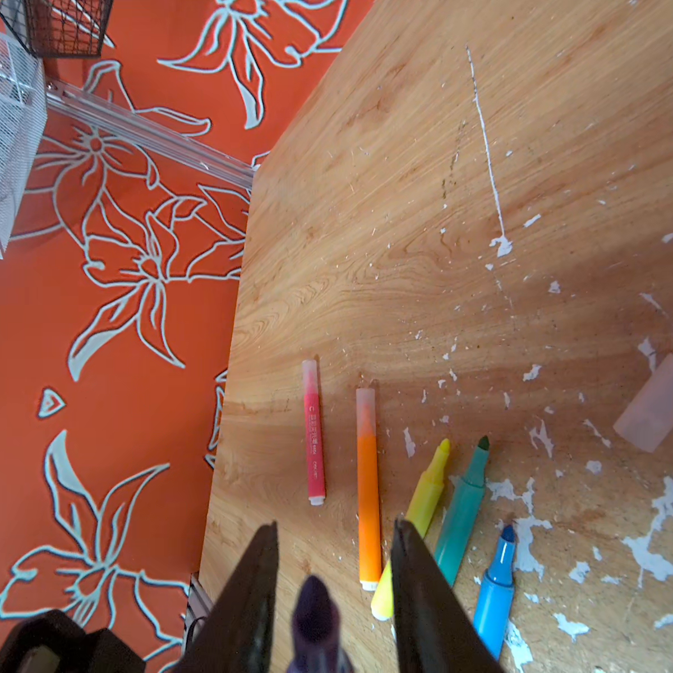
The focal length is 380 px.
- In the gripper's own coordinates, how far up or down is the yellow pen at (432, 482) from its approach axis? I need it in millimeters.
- 98 millimeters down
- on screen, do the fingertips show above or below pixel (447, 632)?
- Above
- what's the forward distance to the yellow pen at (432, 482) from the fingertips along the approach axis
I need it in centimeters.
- 10.9 centimeters
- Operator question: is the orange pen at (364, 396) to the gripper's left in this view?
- No
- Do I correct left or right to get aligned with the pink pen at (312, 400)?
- Left
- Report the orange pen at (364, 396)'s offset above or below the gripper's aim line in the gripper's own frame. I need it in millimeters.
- 97 millimeters down
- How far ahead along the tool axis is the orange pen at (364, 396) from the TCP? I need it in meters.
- 0.192 meters
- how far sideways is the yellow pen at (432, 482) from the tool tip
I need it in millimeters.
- 58 millimeters right
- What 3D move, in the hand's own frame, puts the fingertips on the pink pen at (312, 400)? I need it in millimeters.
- 28 millimeters left, then 147 millimeters down, then 254 millimeters forward
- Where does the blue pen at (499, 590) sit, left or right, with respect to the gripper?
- Right
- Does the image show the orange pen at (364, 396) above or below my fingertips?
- Above
